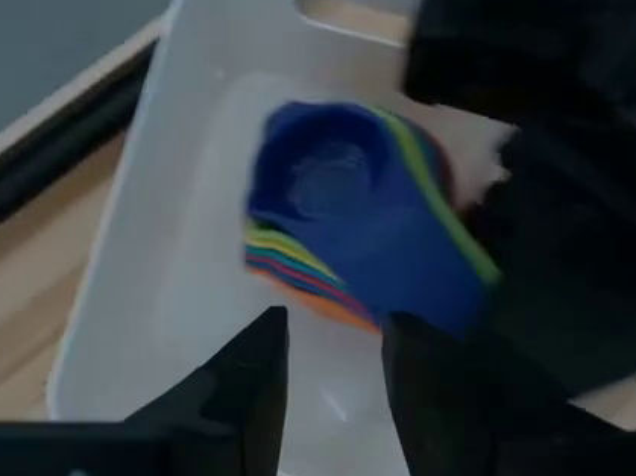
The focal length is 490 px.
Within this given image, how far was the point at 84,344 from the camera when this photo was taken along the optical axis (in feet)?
0.75

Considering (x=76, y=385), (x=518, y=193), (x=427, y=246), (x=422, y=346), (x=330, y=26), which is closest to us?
(x=422, y=346)

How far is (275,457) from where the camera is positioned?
0.283 feet

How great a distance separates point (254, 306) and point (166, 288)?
0.04m

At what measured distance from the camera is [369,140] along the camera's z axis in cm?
17.3

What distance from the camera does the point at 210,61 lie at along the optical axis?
241mm

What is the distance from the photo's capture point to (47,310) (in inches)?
9.17

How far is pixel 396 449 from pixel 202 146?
17.7 centimetres

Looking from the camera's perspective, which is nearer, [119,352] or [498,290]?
[498,290]

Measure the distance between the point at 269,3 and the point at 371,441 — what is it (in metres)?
0.21

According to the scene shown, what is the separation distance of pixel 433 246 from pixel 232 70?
15.5cm

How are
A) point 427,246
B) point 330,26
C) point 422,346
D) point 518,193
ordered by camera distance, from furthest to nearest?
point 330,26
point 427,246
point 518,193
point 422,346

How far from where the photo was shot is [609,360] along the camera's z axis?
11.3cm

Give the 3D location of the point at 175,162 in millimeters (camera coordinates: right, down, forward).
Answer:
(-71, -37, 243)

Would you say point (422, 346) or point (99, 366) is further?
point (99, 366)

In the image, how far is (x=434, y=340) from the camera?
3.48 inches

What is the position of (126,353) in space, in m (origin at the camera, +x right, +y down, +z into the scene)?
(-0.092, 0.056, 0.232)

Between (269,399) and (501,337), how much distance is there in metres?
0.07

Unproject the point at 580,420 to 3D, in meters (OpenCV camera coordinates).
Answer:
(0.033, 0.023, 0.062)

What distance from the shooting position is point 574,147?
11.2cm

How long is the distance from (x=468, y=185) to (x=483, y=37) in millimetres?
118

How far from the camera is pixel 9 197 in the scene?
0.23 metres

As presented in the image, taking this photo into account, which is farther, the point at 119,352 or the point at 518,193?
the point at 119,352
